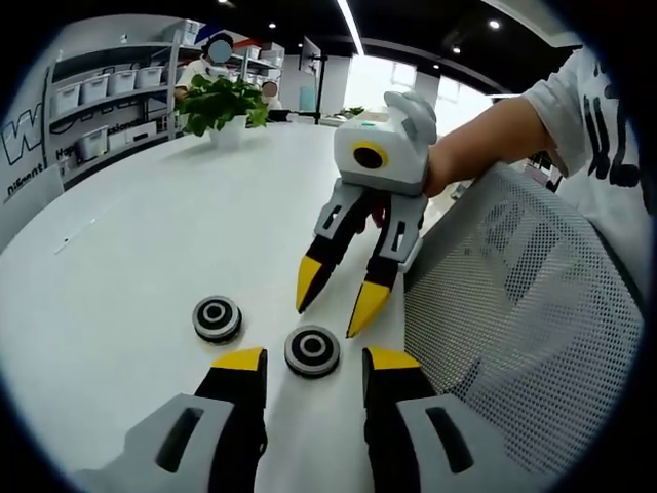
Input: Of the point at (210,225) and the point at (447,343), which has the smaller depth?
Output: The point at (447,343), by the look of it.
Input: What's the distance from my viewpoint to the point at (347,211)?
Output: 192 millimetres, roughly.
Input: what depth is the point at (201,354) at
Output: That's 143 millimetres.
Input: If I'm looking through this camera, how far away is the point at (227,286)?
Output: 207 millimetres or so.
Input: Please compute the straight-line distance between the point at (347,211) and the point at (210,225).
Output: That's roughly 209 millimetres.
